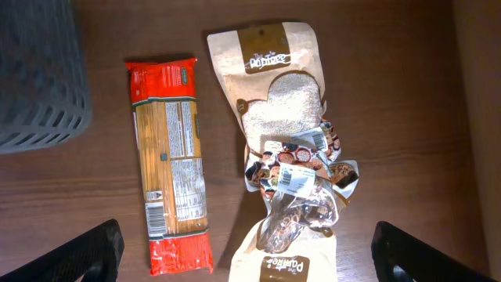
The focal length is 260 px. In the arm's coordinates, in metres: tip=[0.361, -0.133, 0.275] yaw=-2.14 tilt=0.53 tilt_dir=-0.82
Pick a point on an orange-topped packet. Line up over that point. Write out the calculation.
Orange-topped packet: at (162, 81)
Where the gripper would land: (221, 179)
Error right in the image ≈ -0.082 m
Error up in the image ≈ 0.132 m
Image right, in the arm's axes = (cos(yaw), sin(yaw)) = (cos(-2.14), sin(-2.14)) = (-0.539, -0.842)
Image up, in the arm's axes = (-sin(yaw), cos(yaw)) = (0.842, -0.539)
Move = error right × image right + error up × image up = -0.082 × (-0.539, -0.842) + 0.132 × (0.842, -0.539) = (0.155, -0.002) m
New position = tip + move = (0.361, -0.133) + (0.155, -0.002) = (0.516, -0.135) m
Length of the move = √(0.155² + (-0.002)²) = 0.155 m
Lined up to begin with (within 0.02 m)? 0.155 ≥ 0.02, so no
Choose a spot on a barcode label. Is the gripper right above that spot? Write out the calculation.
Barcode label: at (155, 218)
Where the gripper would land: (221, 179)
Error right in the image ≈ -0.087 m
Error up in the image ≈ -0.047 m
Image right, in the arm's axes = (cos(yaw), sin(yaw)) = (cos(-2.14), sin(-2.14)) = (-0.539, -0.842)
Image up, in the arm's axes = (-sin(yaw), cos(yaw)) = (0.842, -0.539)
Move = error right × image right + error up × image up = -0.087 × (-0.539, -0.842) + (-0.047) × (0.842, -0.539) = (0.007, 0.099) m
New position = tip + move = (0.361, -0.133) + (0.007, 0.099) = (0.368, -0.034) m
Length of the move = √(0.007² + 0.099²) = 0.099 m
Lined up (within 0.02 m)? 0.099 ≥ 0.02, so no
